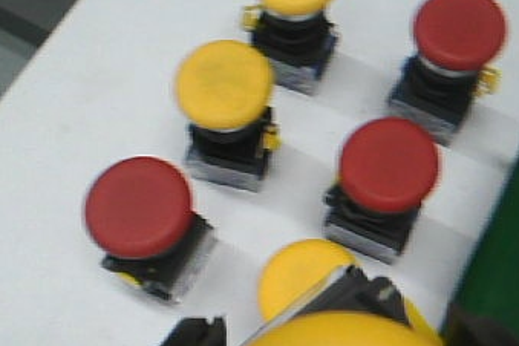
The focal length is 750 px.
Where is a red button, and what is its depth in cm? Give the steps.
Location: (138, 205)
Endpoints: (84, 207), (190, 207)
Size in pixels = 190 - 84 = 106 px
Actual size ~ 3.7 cm
Distance = focal length * actual size / size in pixels = 750 * 3.7 / 106 = 26.2 cm
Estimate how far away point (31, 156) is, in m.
0.35
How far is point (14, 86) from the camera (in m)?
0.36
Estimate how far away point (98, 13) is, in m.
0.38
